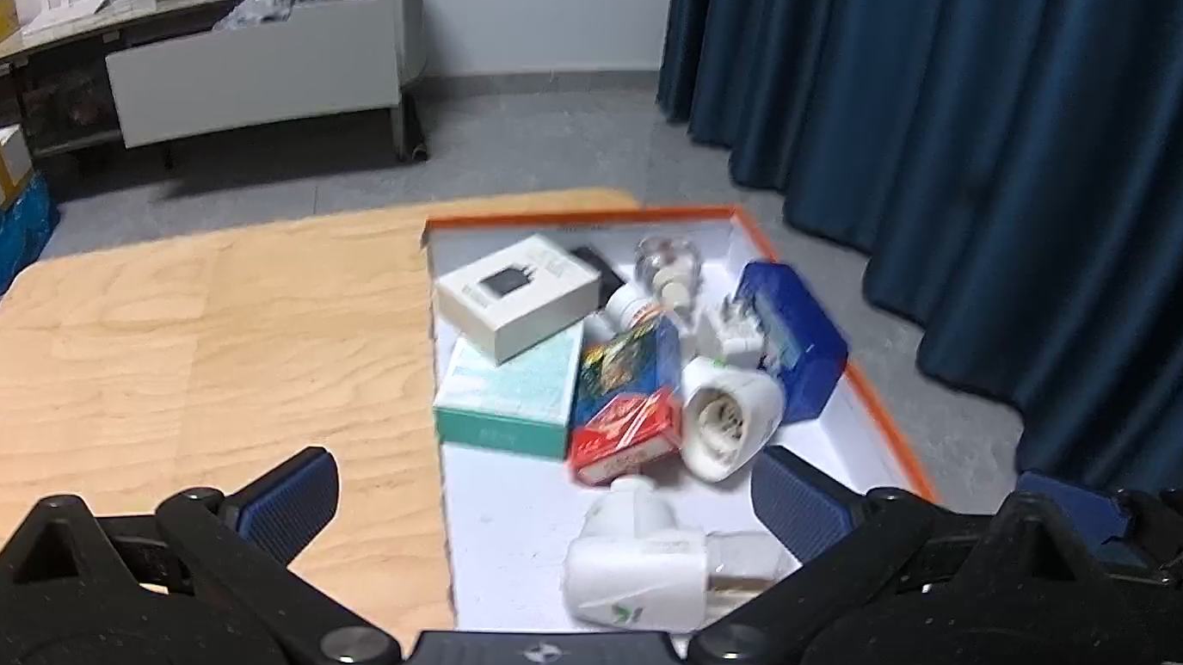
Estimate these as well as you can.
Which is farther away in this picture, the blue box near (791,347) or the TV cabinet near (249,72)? The TV cabinet.
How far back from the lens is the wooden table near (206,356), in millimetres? ~371 millimetres.
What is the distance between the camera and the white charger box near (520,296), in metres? ~0.324 metres.
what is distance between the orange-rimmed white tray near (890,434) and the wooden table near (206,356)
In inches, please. ~15.7 inches.
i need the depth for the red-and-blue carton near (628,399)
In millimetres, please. ~295 millimetres.
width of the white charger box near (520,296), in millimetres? ~79 millimetres.
